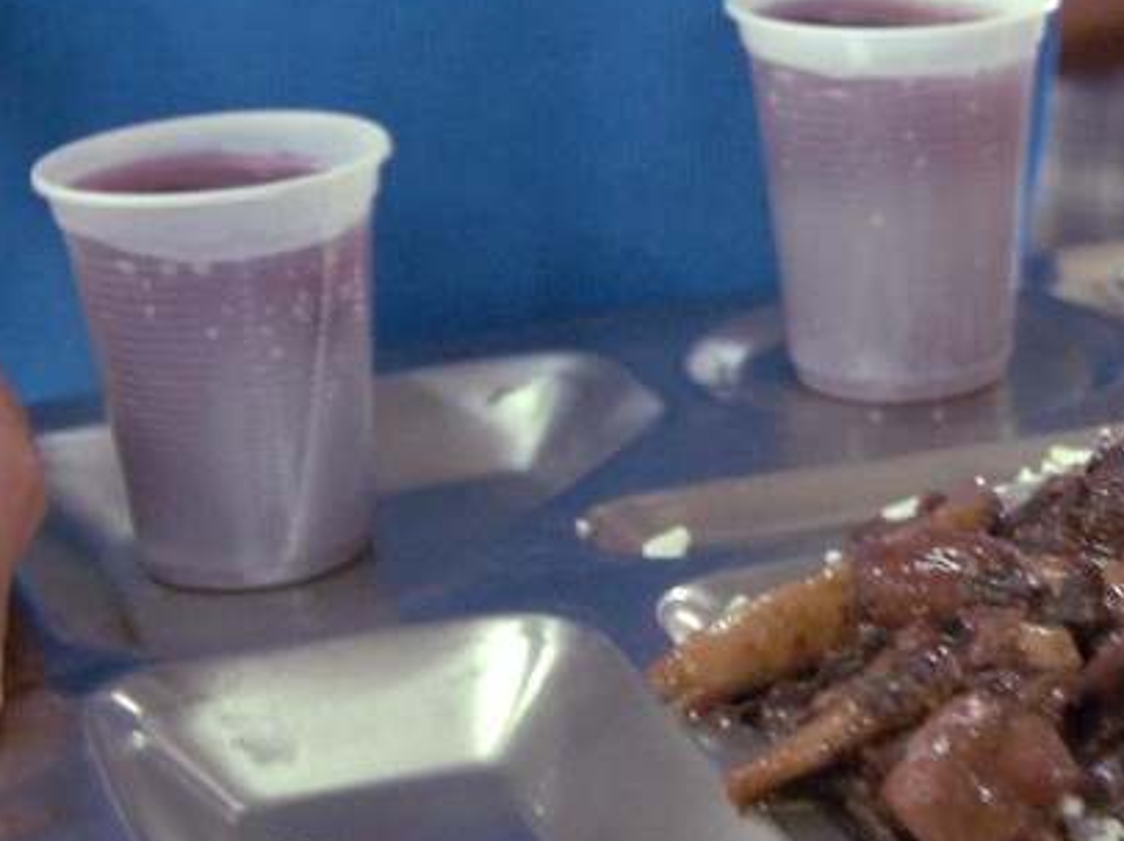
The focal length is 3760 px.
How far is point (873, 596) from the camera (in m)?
0.649
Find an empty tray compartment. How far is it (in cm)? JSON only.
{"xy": [438, 825], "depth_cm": 63.4}
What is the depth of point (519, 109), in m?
0.788
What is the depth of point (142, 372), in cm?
67.0
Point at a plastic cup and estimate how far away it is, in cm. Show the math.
Pixel: (228, 333)
Edge pixels: (206, 117), (264, 582)
Span in pixels = √((264 − 206)² + (582 − 117)²) = 469 px
Real span ≈ 8.4 cm
Depth = focal length × real span ÷ span in pixels = 3760 × 8.4 ÷ 469 = 67.3 cm
